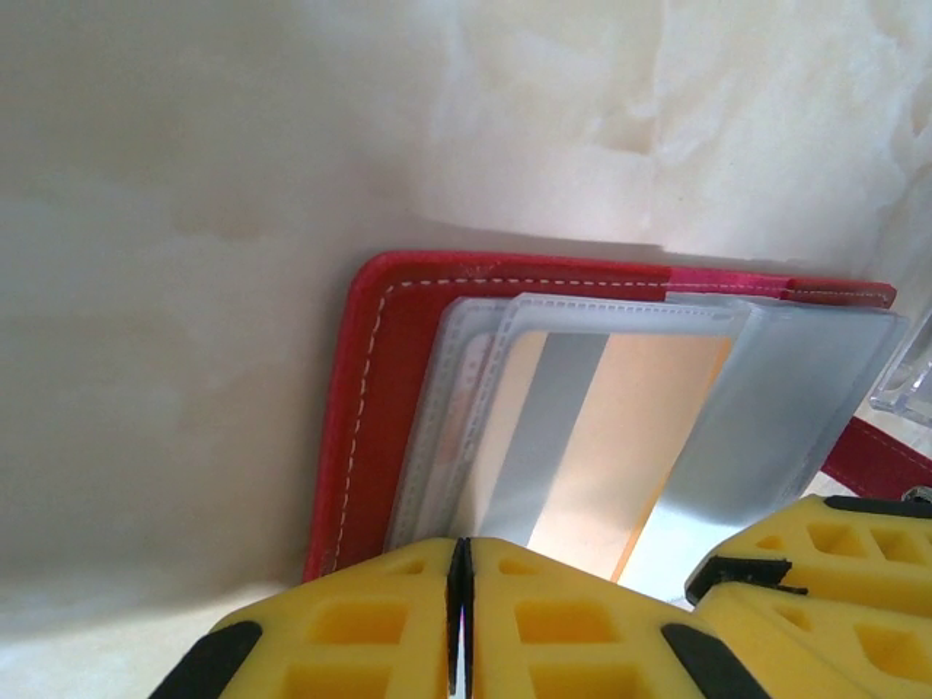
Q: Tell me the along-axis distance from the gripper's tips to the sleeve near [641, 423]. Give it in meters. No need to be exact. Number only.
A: 0.02
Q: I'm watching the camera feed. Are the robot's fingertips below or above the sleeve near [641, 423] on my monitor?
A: below
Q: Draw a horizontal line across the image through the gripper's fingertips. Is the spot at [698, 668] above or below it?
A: below
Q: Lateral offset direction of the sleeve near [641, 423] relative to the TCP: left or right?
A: right
